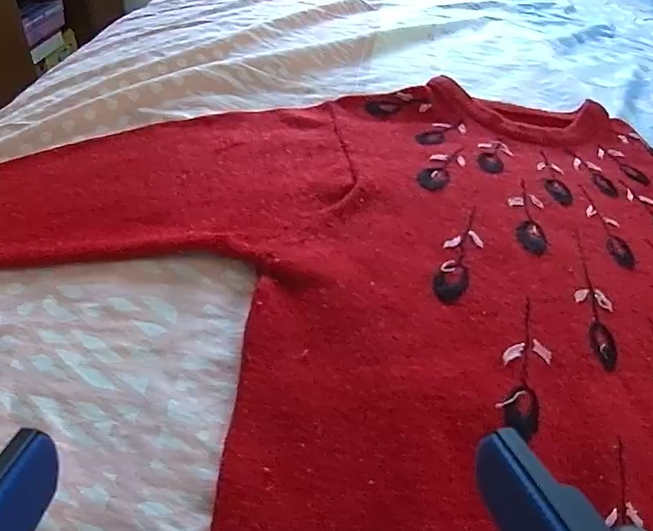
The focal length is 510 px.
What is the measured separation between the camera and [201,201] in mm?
295

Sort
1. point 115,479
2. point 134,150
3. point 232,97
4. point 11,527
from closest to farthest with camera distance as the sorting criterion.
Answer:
1. point 11,527
2. point 115,479
3. point 134,150
4. point 232,97

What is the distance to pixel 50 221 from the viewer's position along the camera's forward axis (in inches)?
10.89

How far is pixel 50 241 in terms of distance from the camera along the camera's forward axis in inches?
10.37

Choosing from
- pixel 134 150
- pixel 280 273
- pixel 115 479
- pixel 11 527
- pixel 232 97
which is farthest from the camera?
pixel 232 97

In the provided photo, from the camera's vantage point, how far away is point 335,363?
21.8 centimetres

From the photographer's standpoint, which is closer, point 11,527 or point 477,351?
point 11,527

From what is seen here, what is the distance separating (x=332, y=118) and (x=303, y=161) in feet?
0.220

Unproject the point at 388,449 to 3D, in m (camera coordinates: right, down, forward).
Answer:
(0.026, 0.072, 0.190)

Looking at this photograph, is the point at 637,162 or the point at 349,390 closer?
the point at 349,390

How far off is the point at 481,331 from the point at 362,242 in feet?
0.269

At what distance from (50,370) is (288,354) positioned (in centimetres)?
11.5

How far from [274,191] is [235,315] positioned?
0.095 meters

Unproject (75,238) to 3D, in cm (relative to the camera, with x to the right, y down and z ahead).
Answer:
(-14.5, -1.7, 26.7)

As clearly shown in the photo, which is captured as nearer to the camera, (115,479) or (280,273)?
(115,479)

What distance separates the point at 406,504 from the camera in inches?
6.87

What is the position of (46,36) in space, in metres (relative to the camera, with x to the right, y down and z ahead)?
(-1.076, -0.933, 1.626)

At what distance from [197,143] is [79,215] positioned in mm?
102

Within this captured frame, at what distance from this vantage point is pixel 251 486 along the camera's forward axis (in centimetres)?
18.0

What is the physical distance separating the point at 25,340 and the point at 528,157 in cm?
35.7

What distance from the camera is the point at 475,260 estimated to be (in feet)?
0.882

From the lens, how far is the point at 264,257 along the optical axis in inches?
10.13

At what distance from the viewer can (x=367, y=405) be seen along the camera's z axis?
20.3cm
